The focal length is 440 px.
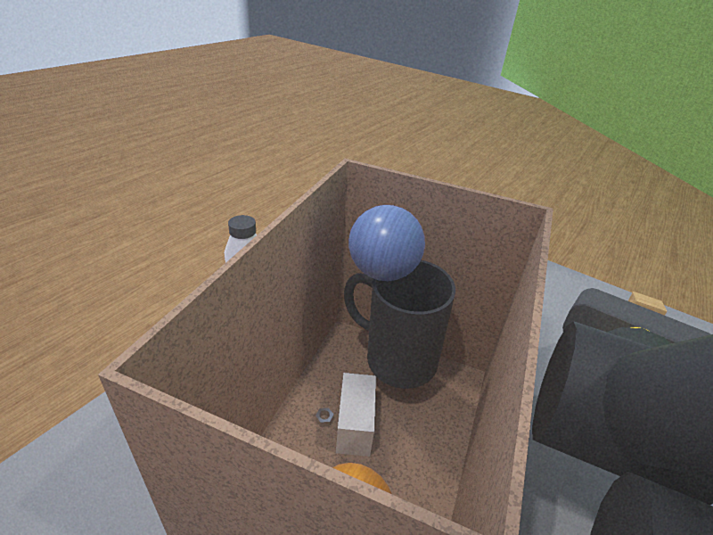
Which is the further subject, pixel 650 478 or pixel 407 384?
pixel 407 384

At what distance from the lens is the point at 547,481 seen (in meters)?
0.419

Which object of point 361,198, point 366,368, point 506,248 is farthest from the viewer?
point 366,368

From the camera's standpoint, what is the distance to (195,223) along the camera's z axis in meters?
2.135

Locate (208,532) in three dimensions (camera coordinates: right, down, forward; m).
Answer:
(-0.095, 0.170, 0.284)

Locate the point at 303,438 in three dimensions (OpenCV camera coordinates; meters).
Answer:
(-0.052, 0.167, 0.433)

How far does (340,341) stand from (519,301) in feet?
0.765

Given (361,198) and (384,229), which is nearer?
(384,229)

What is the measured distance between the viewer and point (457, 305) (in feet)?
1.575

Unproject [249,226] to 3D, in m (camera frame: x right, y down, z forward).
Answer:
(-0.119, -0.046, 0.490)

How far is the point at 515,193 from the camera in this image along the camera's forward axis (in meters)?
2.642

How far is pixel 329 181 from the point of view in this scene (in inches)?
16.02

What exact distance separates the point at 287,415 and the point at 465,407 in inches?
7.45

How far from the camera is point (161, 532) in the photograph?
36.1 centimetres

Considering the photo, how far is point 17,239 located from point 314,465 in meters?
2.285

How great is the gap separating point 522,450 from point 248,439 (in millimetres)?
123

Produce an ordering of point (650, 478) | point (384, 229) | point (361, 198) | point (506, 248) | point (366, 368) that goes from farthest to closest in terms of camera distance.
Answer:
point (366, 368) → point (361, 198) → point (506, 248) → point (384, 229) → point (650, 478)

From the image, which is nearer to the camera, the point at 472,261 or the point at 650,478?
the point at 650,478

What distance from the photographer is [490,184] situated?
2.724 m

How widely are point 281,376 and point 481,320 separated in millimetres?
220

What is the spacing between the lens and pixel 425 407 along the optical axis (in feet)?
1.549

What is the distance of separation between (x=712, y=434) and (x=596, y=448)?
0.099 m

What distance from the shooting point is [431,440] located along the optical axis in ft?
1.449
